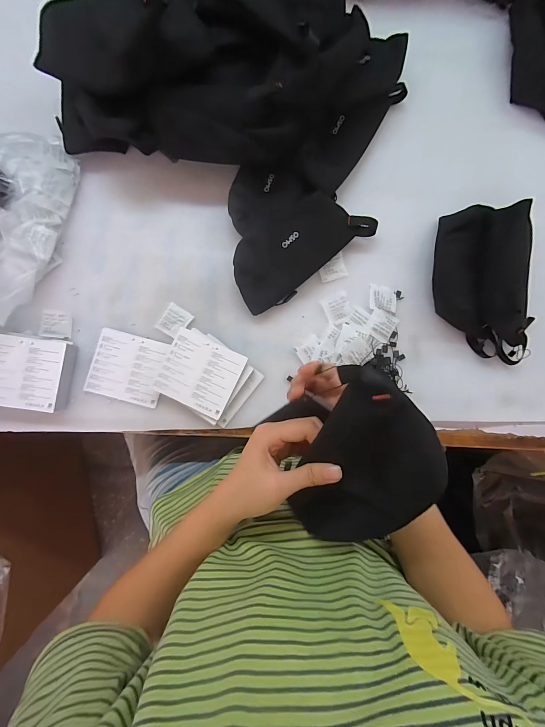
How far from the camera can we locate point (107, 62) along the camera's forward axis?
0.35 meters

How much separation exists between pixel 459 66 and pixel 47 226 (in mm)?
659

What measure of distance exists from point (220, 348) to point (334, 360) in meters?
0.16

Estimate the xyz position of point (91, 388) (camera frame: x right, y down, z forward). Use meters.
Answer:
(-0.247, 0.034, 0.423)

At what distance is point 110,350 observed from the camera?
1.393ft

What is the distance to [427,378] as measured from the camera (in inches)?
17.82

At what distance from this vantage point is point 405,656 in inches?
8.00

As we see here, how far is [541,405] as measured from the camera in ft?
1.48

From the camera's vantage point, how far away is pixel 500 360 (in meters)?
0.44

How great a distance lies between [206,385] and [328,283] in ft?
0.74

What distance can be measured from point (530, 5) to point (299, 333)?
58.2 cm

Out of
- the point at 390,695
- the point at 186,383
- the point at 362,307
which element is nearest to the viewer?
the point at 390,695

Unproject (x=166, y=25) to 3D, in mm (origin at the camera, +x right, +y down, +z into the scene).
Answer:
(-114, -363, 333)

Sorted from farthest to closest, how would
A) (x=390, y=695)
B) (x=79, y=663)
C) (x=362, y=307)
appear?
(x=362, y=307)
(x=79, y=663)
(x=390, y=695)

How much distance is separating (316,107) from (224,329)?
1.046 feet

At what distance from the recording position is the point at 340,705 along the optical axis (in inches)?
7.28

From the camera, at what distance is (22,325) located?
1.392ft

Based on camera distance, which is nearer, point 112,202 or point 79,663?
point 79,663

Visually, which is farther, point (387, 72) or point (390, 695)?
point (387, 72)

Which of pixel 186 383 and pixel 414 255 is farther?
pixel 414 255

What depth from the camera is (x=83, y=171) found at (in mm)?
444

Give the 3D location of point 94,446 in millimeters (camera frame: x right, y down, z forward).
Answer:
(-652, 303, 1141)

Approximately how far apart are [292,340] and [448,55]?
1.693 feet
